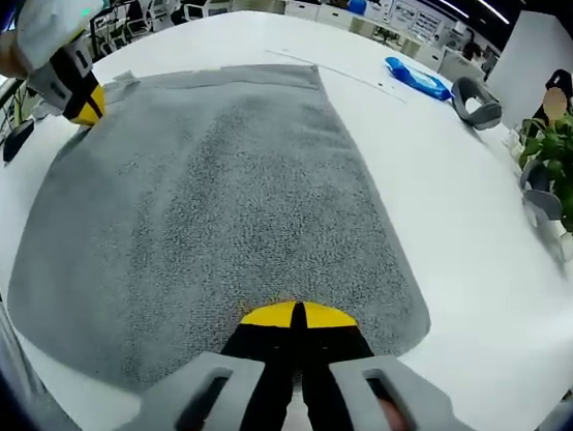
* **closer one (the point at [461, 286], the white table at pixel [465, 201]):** point at [461, 286]
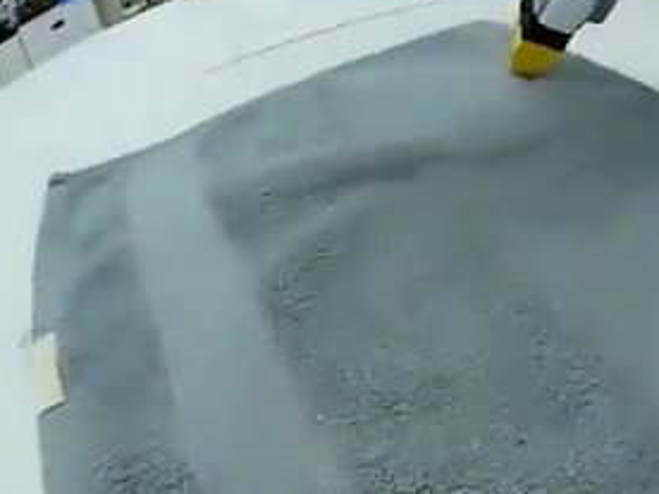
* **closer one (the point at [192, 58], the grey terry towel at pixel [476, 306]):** grey terry towel at pixel [476, 306]
